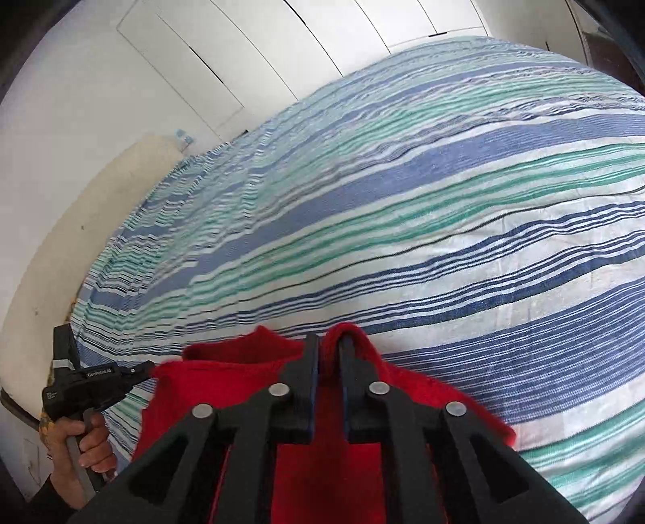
How far into the scene is the red garment @ 226,387, counting from the camera, in centimetres?
roughly 17.0 cm
From this vantage point, how far off is point 179,269, in centimetres?
roughly 46.9 cm
Depth of point 228,312 from the viewer, in centimetres?
roughly 27.5 cm
Which object has the greater depth, point 256,121 or point 411,162?
point 256,121
For point 219,322 and point 377,221, which is farther from the camera?
point 219,322
Could you work out the distance between point 377,221 and point 411,162, in centimetres?
roughly 9.2 cm
